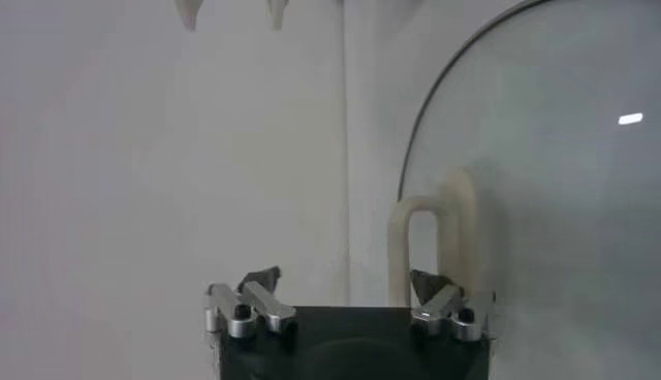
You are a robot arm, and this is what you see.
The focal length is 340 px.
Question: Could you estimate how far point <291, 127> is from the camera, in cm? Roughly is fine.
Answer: 52 centimetres

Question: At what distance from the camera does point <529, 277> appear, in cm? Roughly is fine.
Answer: 19 centimetres

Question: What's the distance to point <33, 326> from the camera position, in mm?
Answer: 453 millimetres

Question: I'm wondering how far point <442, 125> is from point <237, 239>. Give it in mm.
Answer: 349 millimetres

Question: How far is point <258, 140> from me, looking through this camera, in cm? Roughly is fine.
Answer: 51 centimetres

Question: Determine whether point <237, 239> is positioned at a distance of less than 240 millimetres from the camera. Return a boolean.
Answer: false

